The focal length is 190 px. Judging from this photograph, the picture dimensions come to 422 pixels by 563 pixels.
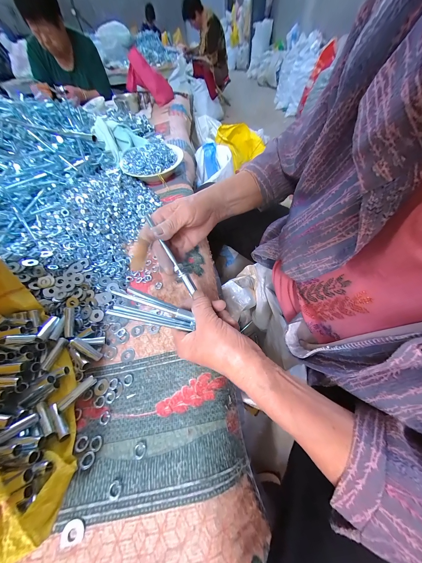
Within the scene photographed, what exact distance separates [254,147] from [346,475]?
4.507 ft

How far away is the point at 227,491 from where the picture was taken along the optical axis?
18.7cm

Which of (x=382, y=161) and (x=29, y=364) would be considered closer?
(x=382, y=161)

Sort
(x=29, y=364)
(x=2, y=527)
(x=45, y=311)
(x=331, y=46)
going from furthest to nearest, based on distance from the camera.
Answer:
(x=331, y=46), (x=45, y=311), (x=29, y=364), (x=2, y=527)

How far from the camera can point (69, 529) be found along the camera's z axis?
168 mm

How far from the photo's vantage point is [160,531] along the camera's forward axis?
0.166m

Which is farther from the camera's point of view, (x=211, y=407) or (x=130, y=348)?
(x=130, y=348)

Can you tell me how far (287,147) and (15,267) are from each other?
1.523 ft

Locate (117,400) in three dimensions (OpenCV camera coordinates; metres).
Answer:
(-0.114, 0.146, 0.232)

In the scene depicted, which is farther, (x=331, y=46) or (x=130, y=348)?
(x=331, y=46)

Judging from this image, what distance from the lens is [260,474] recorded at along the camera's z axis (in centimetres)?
48.5

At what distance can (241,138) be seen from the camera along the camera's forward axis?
1.119 m

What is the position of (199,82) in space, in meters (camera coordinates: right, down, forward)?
(-0.120, -2.016, 1.921)

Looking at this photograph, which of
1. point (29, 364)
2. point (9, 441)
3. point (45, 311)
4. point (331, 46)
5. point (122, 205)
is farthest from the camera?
point (331, 46)

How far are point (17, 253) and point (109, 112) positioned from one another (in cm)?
88.0

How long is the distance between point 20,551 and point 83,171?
1.962ft

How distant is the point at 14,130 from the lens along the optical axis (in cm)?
51.7

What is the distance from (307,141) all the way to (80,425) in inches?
17.59

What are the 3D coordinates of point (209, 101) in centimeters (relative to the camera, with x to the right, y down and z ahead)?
(-1.2, -196.2, 206.3)

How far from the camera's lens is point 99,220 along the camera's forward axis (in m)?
0.390

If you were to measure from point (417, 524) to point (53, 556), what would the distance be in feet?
0.957

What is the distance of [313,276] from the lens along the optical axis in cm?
25.2

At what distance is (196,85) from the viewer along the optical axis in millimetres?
1886
